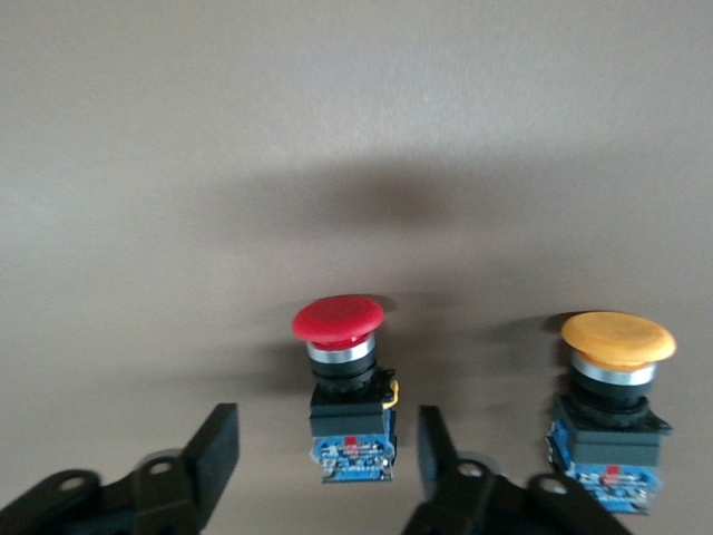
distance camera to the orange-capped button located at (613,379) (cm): 16.4
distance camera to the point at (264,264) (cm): 19.8
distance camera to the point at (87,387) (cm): 22.6
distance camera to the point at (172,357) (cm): 21.5
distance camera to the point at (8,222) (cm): 20.8
